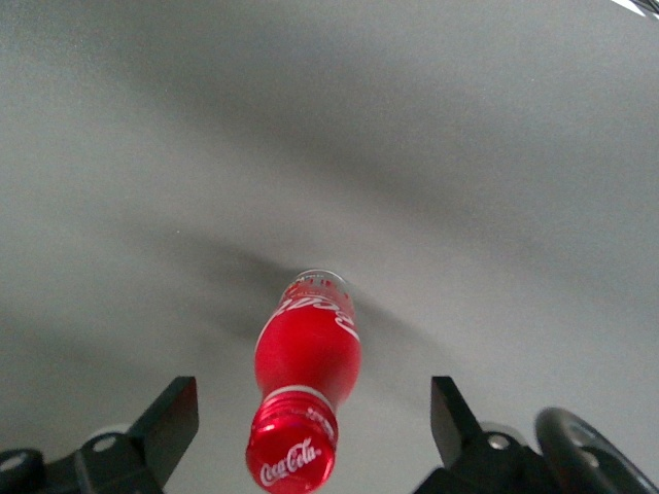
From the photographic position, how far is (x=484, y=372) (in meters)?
0.304

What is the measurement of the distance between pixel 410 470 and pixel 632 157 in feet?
0.954

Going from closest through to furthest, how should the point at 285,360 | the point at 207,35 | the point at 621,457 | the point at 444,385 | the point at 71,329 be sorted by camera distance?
the point at 621,457 → the point at 444,385 → the point at 285,360 → the point at 207,35 → the point at 71,329

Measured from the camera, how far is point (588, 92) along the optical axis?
0.282 metres

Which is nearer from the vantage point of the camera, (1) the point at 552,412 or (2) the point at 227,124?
(2) the point at 227,124

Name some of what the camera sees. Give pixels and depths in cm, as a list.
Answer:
- coke bottle [308, 352]: 15.5 cm

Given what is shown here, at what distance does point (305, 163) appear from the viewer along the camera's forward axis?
0.931ft

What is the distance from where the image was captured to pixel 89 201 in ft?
0.932

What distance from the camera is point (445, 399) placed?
117mm

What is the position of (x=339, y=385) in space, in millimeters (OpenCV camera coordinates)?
(2, 53, 153)

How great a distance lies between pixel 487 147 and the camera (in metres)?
0.285

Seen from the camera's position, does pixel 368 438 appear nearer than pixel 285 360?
No

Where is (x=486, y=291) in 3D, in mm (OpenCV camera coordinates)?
(114, 33, 297)

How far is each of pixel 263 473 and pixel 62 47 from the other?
30.8 centimetres

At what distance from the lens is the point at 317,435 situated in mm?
113

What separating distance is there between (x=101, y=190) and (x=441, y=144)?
247 millimetres

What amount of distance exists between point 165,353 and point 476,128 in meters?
0.283

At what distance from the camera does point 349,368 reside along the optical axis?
163 millimetres
